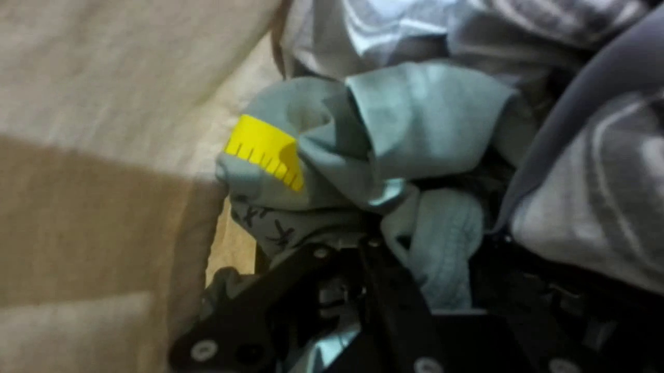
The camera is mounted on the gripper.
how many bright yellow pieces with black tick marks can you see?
one

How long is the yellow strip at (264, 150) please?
around 0.031 m

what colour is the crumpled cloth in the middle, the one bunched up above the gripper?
pale grey-green

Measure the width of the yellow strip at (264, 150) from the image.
around 0.017 m

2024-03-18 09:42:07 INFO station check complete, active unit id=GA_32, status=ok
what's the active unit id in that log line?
the active unit id is GA_32.

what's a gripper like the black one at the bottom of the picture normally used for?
grabbing and holding things

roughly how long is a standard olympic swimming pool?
50 metres

